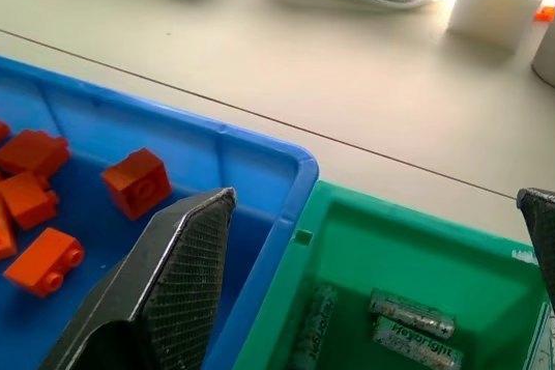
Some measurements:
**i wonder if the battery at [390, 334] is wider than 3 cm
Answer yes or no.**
no

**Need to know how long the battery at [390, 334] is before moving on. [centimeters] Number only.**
4.4

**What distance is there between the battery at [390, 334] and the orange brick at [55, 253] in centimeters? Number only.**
18.0

